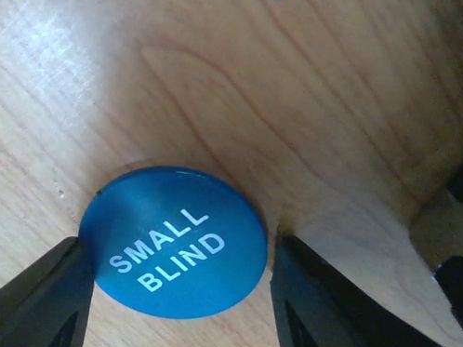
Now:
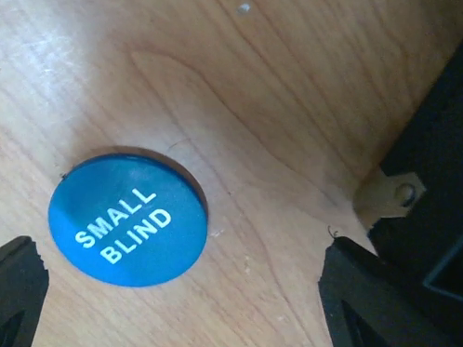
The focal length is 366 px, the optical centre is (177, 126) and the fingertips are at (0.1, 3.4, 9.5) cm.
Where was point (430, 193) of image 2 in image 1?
out of view
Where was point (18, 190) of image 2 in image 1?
[12, 208]
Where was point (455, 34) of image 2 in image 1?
out of view
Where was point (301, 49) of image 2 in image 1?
[354, 43]
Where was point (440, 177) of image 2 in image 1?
out of view
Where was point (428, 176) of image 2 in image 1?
out of view
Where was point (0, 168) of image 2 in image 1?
out of view
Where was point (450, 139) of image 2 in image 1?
out of view
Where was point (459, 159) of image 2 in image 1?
out of view
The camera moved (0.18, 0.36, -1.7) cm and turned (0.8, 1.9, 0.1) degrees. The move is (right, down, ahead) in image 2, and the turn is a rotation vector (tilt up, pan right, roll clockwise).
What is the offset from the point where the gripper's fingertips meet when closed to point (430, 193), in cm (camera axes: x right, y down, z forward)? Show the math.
Same point in image 1: out of view, so can't triangulate
Depth by eye ≈ 7.9 cm
Right of the camera = (x - centre x) · depth / focal length = (430 - 177) · 7.9 / 366 = 5.5 cm
Down from the camera = (y - centre y) · depth / focal length = (193 - 126) · 7.9 / 366 = 1.4 cm
From the fingertips = (right, down, depth) - fingertips = (5.5, 1.4, 7.9) - (0.1, 3.4, 9.5) = (5.4, -2.0, -1.6) cm
Is that point where the fingertips would close? no
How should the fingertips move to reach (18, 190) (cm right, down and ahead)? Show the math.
Same point in image 1: (12, 208)
Lens distortion: small
Corrected for the turn = (12, 208) rotated by (-0.8, -1.9, -0.1) degrees = (-3, 215)
Parallax in y = 215 - 190 = 25 px
Pixels from centre = 215 - 126 = 89 px
Depth = (focal length · move down - pixels from centre · move ahead) / parallax = (366 · 0.36 - 89 · (-1.7)) / 25 = (131.76 - (-151.3)) / 25 = 283.06 / 25 = 11.3 cm
Right of the camera = (x - centre x) · depth / focal length = (18 - 177) · 11.3 / 366 = -4.9 cm
Down from the camera = (y - centre y) · depth / focal length = (190 - 126) · 11.3 / 366 = 2.0 cm
From the fingertips = (right, down, depth) - fingertips = (-4.9, 2.0, 11.3) - (0.1, 3.4, 9.5) = (-5.0, -1.4, 1.8) cm
Is that point where the fingertips would close? no
